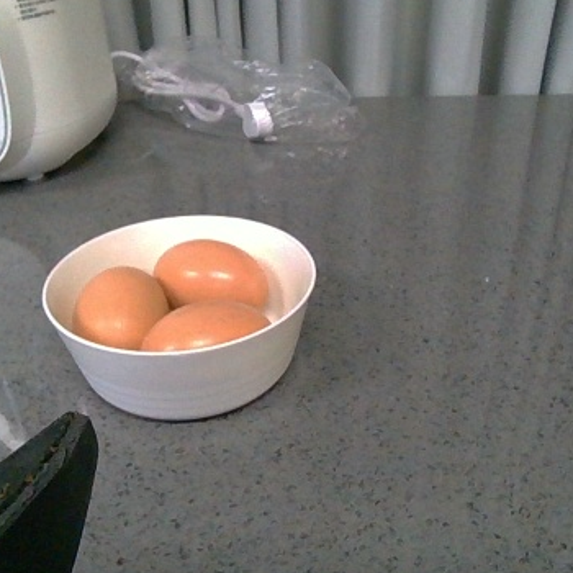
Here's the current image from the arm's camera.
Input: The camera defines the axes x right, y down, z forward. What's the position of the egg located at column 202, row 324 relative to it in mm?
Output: (-37, 16, 260)
